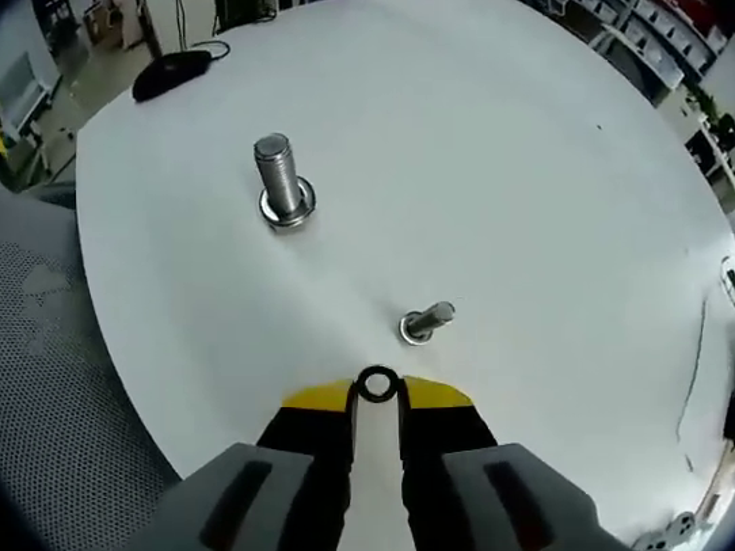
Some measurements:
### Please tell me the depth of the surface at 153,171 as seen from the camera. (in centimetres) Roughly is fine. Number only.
19

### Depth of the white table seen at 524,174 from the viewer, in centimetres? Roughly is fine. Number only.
22

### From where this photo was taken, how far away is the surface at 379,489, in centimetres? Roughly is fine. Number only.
14

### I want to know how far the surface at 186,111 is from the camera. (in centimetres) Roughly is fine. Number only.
21

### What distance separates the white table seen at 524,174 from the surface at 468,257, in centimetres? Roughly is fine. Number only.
11

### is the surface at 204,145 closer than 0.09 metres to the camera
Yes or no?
no

